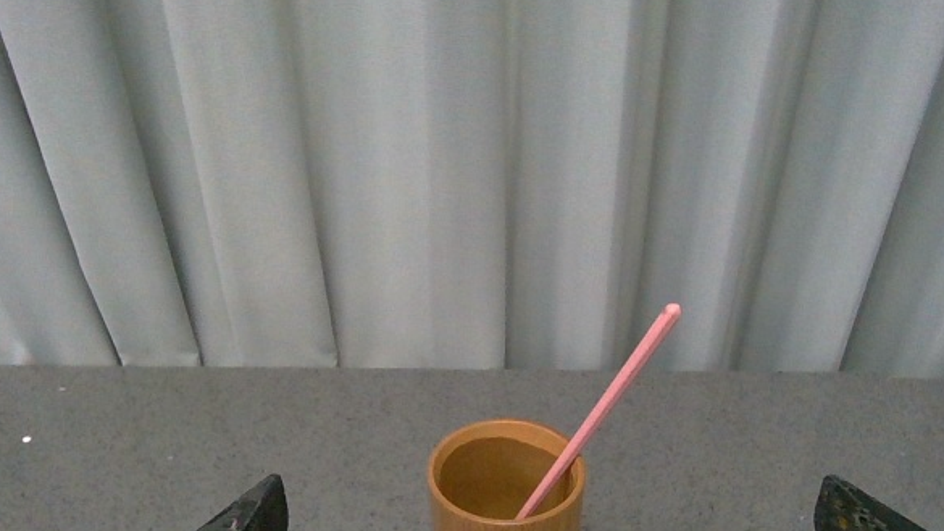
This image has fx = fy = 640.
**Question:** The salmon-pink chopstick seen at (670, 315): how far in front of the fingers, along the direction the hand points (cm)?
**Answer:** approximately 19 centimetres

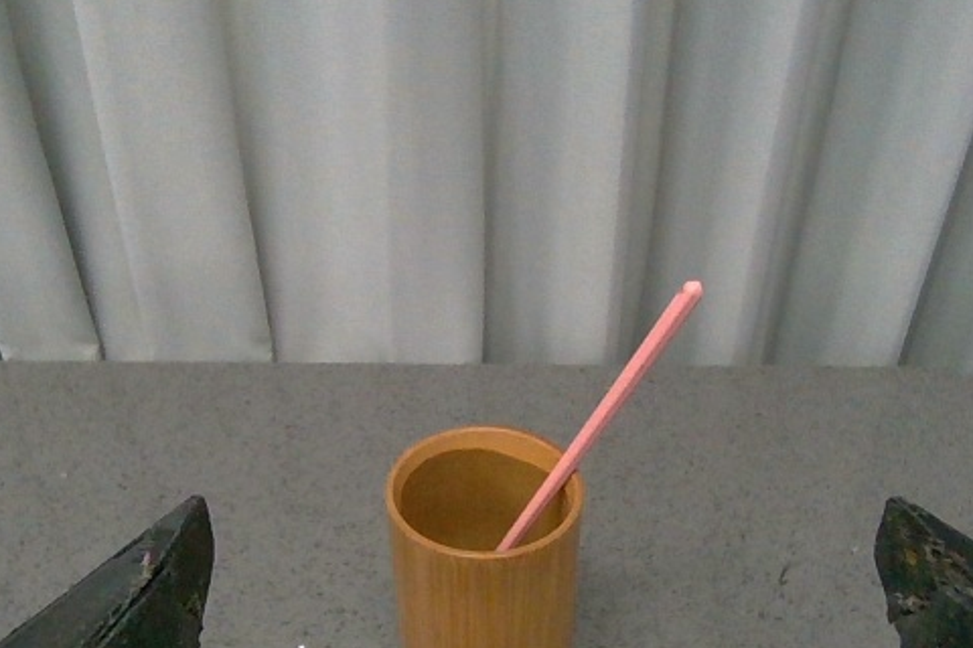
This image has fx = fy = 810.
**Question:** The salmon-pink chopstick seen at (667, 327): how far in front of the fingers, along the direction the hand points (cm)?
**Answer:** approximately 19 centimetres

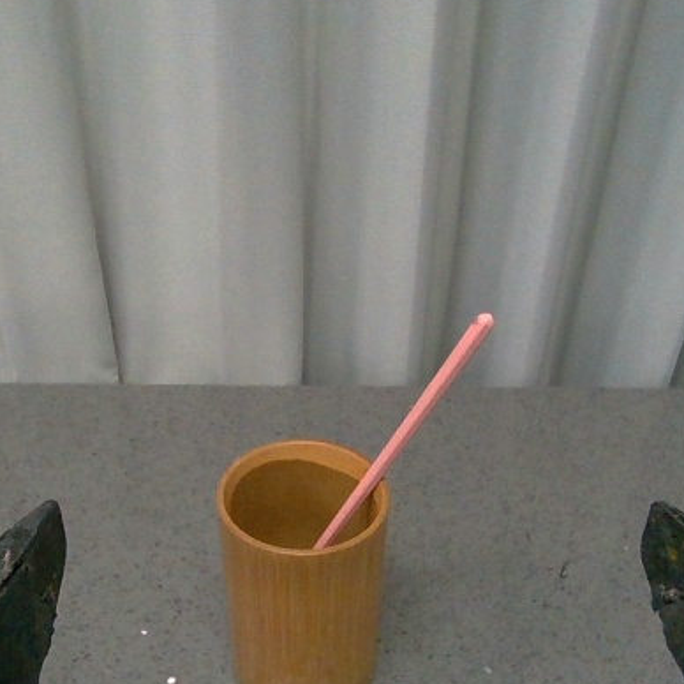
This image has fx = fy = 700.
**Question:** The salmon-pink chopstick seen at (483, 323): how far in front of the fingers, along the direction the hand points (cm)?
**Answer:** approximately 19 centimetres

